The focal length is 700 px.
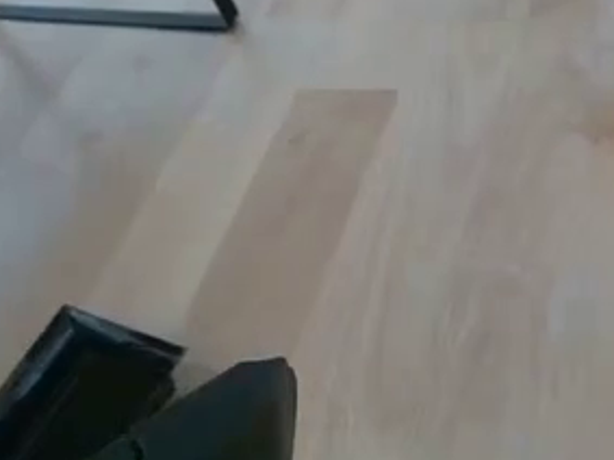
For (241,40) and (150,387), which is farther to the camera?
(241,40)

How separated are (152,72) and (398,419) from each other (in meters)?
0.232

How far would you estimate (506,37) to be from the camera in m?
0.292

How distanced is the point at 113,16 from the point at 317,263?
234mm

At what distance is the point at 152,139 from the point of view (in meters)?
0.332

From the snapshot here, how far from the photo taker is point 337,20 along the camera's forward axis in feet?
1.117

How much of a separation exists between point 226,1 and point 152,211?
12.5cm

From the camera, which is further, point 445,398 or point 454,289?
point 454,289

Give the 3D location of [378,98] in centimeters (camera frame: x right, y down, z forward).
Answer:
(3.1, -5.5, 29.6)

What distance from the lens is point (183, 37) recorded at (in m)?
0.376

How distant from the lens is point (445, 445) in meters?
0.196

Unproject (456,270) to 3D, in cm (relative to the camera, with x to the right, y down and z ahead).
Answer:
(5.0, 1.3, 23.1)

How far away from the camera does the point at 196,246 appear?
28.0 cm

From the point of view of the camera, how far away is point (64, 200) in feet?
1.068

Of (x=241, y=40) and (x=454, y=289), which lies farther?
(x=241, y=40)

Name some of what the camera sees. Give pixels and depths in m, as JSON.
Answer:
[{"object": "plate", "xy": [68, 387], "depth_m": 0.243}]

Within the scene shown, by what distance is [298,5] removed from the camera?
35.9cm

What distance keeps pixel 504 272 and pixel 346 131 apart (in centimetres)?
9.9
